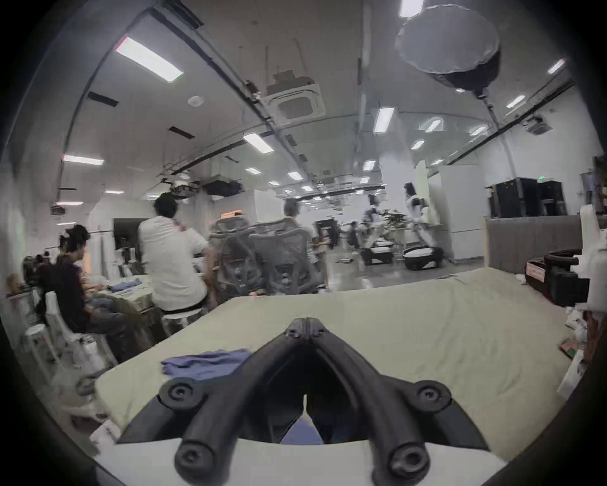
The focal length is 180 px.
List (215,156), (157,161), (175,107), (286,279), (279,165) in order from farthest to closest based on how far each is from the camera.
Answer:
(279,165), (215,156), (157,161), (175,107), (286,279)

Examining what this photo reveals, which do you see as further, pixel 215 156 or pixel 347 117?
pixel 215 156

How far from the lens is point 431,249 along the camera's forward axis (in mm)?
2607

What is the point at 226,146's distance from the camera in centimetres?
440.9

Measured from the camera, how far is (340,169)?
7928 mm

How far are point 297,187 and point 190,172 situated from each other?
16.218ft

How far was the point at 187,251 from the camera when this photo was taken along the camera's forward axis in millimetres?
1146

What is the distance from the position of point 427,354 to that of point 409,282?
2.25 m

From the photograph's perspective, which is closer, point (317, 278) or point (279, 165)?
point (317, 278)

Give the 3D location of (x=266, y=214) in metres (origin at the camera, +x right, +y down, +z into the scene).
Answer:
(-1.550, -1.213, 7.413)

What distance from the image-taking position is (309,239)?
143.9cm

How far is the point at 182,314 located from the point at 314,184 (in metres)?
8.01

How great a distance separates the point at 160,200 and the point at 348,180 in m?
7.86

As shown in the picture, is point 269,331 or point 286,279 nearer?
point 269,331

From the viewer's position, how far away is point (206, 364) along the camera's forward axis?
0.48 meters

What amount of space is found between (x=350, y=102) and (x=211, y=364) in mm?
6654

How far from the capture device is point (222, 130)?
196.34 inches

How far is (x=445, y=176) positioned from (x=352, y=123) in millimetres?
4731

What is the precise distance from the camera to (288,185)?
27.265 ft

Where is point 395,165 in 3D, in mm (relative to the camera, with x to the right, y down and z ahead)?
(3166, -2676, 5307)

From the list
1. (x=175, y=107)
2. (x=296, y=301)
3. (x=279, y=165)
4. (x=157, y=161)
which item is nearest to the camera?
(x=296, y=301)

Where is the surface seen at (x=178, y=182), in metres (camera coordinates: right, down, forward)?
(-4.953, -2.421, 5.765)

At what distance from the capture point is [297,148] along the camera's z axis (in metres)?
7.22
